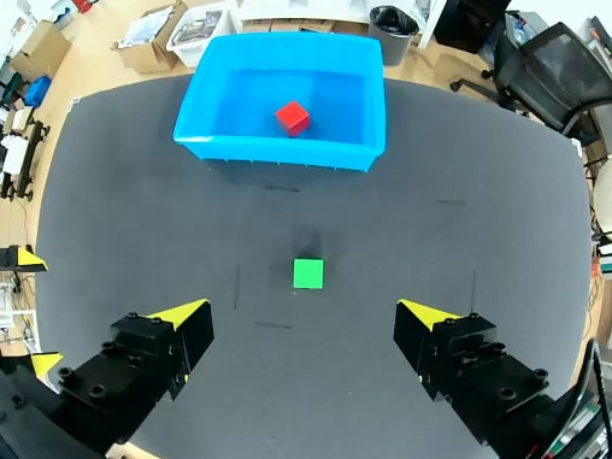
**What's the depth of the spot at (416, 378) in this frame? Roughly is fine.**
260 millimetres

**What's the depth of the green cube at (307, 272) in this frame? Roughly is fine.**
255 millimetres

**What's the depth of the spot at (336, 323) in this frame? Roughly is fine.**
275 millimetres

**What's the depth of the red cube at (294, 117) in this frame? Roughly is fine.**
273 millimetres

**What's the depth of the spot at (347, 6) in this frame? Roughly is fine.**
933 millimetres

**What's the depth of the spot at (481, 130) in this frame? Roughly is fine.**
294 millimetres

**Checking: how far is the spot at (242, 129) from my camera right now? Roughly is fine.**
308 millimetres

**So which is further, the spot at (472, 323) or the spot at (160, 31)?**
The spot at (160, 31)

